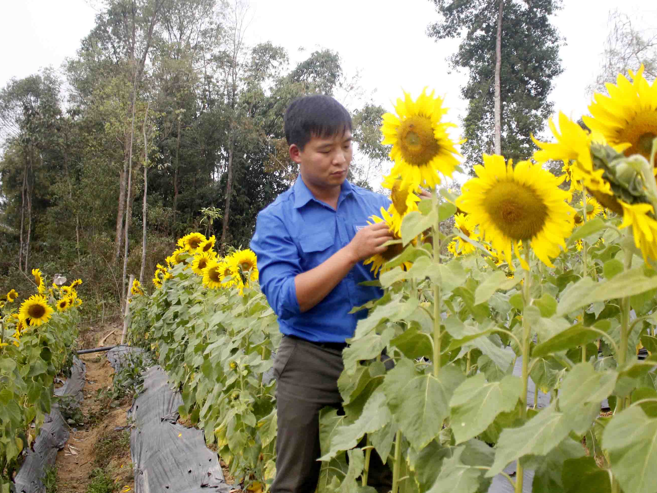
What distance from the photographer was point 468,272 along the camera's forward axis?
1.84 metres

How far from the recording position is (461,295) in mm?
1221

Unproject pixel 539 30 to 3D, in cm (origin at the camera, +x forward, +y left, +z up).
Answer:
(1788, -643, 659)

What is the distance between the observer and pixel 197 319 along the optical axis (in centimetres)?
467

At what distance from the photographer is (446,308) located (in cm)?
170

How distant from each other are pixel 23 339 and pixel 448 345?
434 cm

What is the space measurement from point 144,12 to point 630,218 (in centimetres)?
2637

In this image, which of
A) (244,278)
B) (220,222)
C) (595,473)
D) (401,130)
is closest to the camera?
(595,473)

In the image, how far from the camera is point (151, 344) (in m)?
7.89

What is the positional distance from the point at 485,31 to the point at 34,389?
16.7 m

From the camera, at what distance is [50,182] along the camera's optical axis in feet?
94.5

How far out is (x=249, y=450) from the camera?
317 cm

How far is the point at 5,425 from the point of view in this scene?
3323 mm

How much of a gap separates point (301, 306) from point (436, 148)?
608mm

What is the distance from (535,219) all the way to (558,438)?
1.57 ft

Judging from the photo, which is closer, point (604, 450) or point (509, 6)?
point (604, 450)

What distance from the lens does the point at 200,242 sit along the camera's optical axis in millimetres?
5543

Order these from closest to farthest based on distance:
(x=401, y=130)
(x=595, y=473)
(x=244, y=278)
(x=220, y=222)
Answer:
1. (x=595, y=473)
2. (x=401, y=130)
3. (x=244, y=278)
4. (x=220, y=222)

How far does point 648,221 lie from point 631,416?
9.4 inches

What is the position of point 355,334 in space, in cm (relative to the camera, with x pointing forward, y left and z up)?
(130, -6, -19)

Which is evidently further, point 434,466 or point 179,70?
point 179,70

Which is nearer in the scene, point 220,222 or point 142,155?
point 142,155

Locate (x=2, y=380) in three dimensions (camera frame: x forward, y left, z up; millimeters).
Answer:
(3761, 2041, -838)
